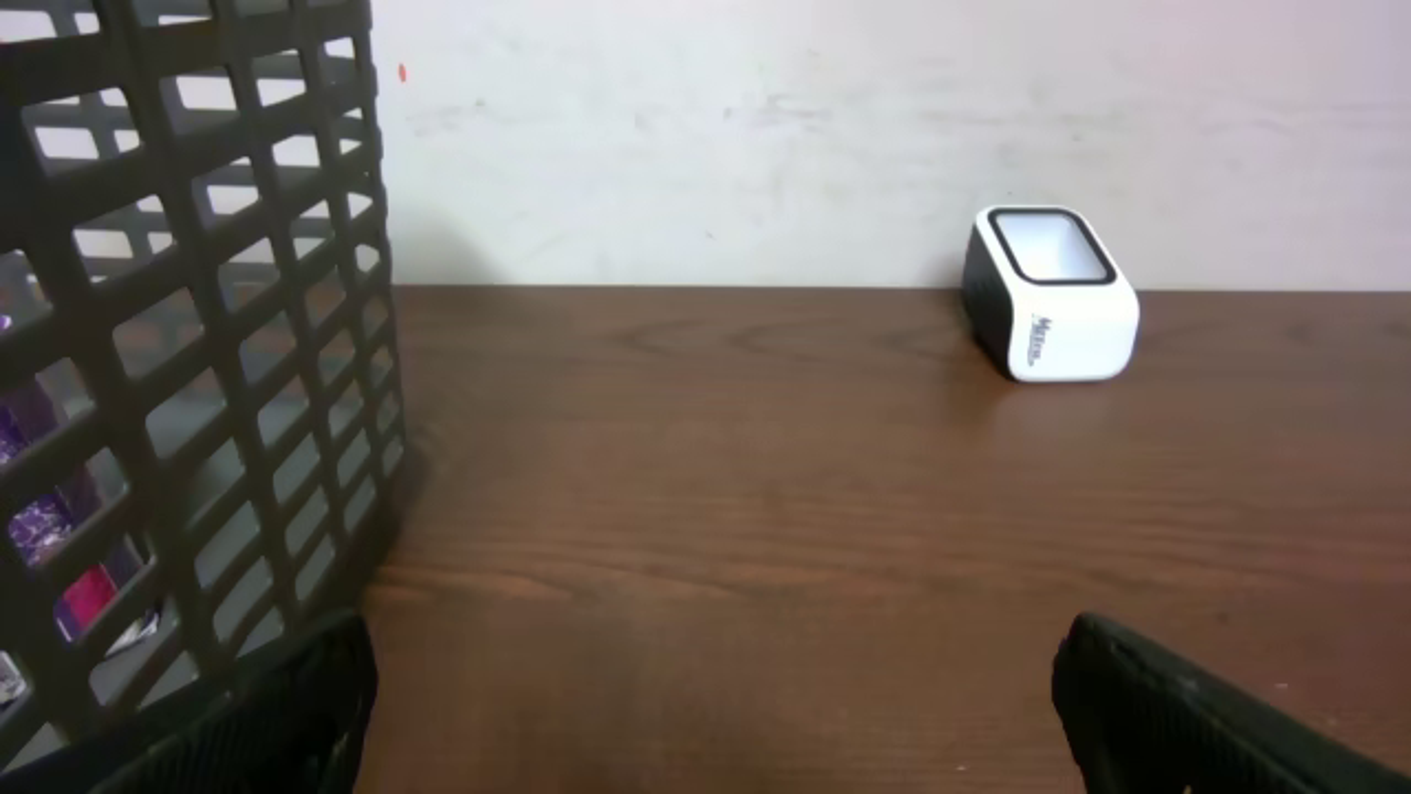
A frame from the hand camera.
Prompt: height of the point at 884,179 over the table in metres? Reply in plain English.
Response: The point at 884,179 is 0.098 m above the table.

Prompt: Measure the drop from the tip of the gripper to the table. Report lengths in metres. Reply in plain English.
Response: The fingertips are 0.165 m off the table.

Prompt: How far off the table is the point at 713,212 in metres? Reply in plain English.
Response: The point at 713,212 is 0.072 m above the table.

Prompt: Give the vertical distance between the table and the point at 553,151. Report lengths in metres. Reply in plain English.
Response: Measured up from the table, the point at 553,151 is at 0.120 m.

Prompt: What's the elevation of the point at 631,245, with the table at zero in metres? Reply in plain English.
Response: Measured up from the table, the point at 631,245 is at 0.045 m.

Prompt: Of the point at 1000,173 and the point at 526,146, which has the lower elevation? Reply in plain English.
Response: The one that's lower is the point at 1000,173.

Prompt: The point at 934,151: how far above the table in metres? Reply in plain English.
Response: Relative to the table, the height of the point at 934,151 is 0.119 m.

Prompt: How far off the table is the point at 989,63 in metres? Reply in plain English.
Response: The point at 989,63 is 0.182 m above the table.

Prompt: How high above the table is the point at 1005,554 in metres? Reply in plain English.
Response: Relative to the table, the height of the point at 1005,554 is 0.000 m.

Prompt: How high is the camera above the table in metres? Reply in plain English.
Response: The lens's height over the table is 0.244 m.

